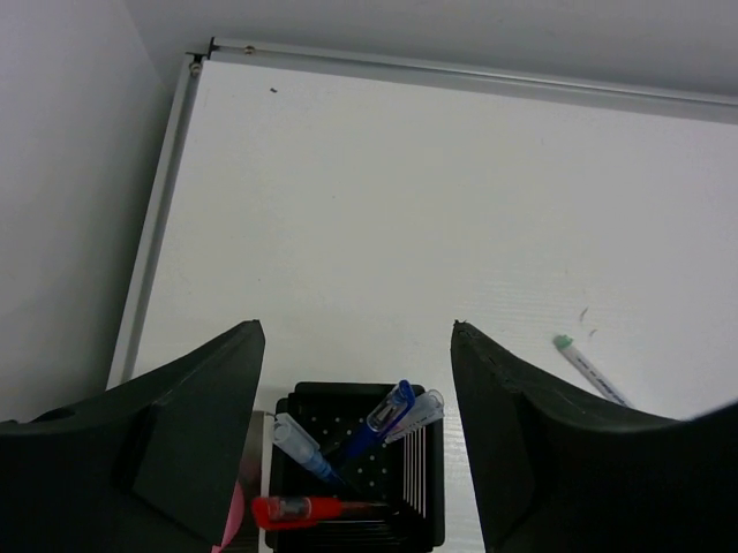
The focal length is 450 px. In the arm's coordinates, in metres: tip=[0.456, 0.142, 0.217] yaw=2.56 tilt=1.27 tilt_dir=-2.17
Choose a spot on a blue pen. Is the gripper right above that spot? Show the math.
Blue pen: pixel (381, 421)
Where the gripper would land: (347, 382)
Gap right in the picture ≈ 0.018 m
Gap up in the picture ≈ -0.018 m
Picture right, in the arm's axes = (cos(yaw), sin(yaw)) = (cos(2.56), sin(2.56)) = (-0.836, 0.549)
Picture up, in the arm's axes = (-sin(yaw), cos(yaw)) = (-0.549, -0.836)
Move = gap right · picture right + gap up · picture up = 0.018 · (-0.836, 0.549) + (-0.018) · (-0.549, -0.836) = (-0.005, 0.025) m
Target = tip + move = (0.456, 0.142) + (-0.005, 0.025) = (0.451, 0.167) m
Length of the move = √((-0.005)² + 0.025²) = 0.025 m
Lined up (within 0.02 m)? 0.025 ≥ 0.02, so no
